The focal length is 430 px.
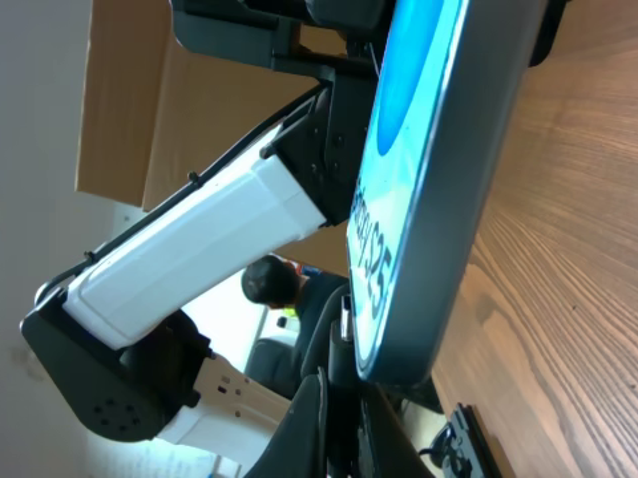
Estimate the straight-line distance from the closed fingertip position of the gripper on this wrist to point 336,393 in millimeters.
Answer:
13

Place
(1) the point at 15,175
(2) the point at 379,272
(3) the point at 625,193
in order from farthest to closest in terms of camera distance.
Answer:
1. (1) the point at 15,175
2. (3) the point at 625,193
3. (2) the point at 379,272

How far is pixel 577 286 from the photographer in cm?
43.2

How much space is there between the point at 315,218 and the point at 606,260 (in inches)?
12.79

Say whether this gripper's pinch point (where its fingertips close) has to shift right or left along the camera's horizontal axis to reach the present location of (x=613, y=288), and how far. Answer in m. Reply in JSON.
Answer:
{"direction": "right", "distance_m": 0.269}

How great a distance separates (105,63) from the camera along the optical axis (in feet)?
2.767

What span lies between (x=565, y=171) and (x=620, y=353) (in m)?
0.236

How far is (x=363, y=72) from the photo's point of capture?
0.204m

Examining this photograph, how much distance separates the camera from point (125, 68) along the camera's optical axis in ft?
2.786

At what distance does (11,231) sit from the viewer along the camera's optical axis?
300.6 cm

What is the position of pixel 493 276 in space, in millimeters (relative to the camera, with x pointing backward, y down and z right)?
(-604, 54, 251)

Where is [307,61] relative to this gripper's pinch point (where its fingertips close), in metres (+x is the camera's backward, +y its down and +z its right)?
(-0.118, -0.122, -0.010)

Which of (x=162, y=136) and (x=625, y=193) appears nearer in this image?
(x=625, y=193)

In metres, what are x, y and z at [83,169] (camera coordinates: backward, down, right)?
(-0.927, -0.147, -0.493)

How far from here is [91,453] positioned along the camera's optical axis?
3.703 m

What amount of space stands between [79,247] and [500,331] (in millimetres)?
3145

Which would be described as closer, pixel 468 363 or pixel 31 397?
pixel 468 363

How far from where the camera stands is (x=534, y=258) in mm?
518

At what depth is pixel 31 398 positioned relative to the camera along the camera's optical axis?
347.4 cm

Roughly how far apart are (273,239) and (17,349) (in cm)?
385.9

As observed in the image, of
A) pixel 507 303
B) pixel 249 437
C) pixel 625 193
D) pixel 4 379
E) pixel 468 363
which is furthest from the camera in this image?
pixel 4 379

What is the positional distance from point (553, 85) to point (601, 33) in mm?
88

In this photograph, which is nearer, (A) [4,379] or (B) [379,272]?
(B) [379,272]

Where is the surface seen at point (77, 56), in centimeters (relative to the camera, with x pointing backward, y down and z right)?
(-268.1, -111.2, -146.2)

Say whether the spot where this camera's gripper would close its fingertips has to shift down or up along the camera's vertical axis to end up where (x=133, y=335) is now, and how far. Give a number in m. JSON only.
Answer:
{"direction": "down", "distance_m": 0.031}

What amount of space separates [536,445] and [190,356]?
0.351 m

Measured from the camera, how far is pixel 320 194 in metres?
0.233
